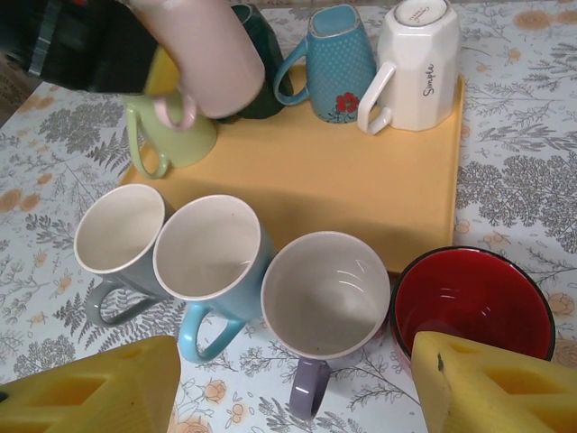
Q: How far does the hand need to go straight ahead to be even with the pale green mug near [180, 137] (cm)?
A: Looks like 33.5 cm.
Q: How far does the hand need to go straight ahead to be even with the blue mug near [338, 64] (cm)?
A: Looks like 31.7 cm.
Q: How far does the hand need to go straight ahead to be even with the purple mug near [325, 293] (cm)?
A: Looks like 17.8 cm.
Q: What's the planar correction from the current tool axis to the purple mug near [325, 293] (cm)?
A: You'd move 2.9 cm to the right and 11.7 cm down.
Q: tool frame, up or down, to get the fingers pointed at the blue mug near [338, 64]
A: For pointing at the blue mug near [338, 64], the required vertical shift in the gripper's own frame is up.
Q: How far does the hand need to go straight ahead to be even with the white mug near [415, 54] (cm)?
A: Looks like 27.4 cm.
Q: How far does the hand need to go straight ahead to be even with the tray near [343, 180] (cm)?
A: Looks like 28.5 cm.
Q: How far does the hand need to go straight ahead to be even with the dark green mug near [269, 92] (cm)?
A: Looks like 37.2 cm.
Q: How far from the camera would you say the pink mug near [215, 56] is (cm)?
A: I'd say 28.0 cm.
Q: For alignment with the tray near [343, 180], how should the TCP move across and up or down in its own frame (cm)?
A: The alignment correction needed for the tray near [343, 180] in the tool frame is 5.6 cm to the right and 5.3 cm down.
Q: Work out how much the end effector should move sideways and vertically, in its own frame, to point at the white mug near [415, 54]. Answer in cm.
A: To line the gripper up with the white mug near [415, 54] in its own frame, it should move 11.2 cm to the right and 7.1 cm up.
